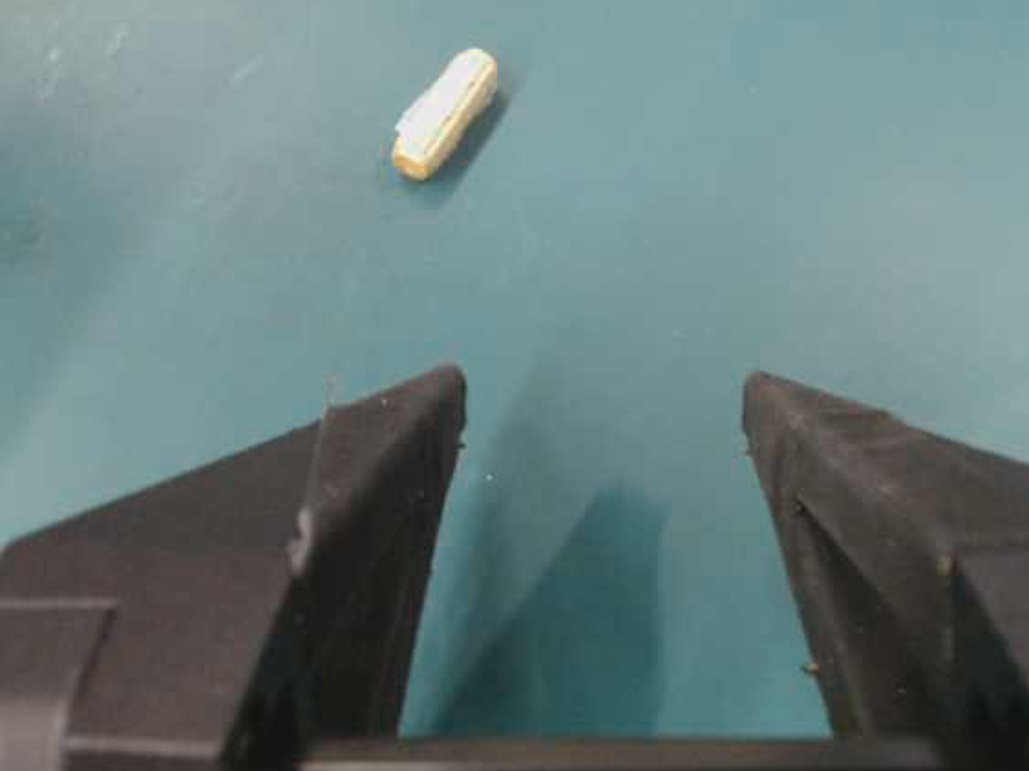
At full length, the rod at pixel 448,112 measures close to 2.5 cm.
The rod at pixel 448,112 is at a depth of 18.9 cm.
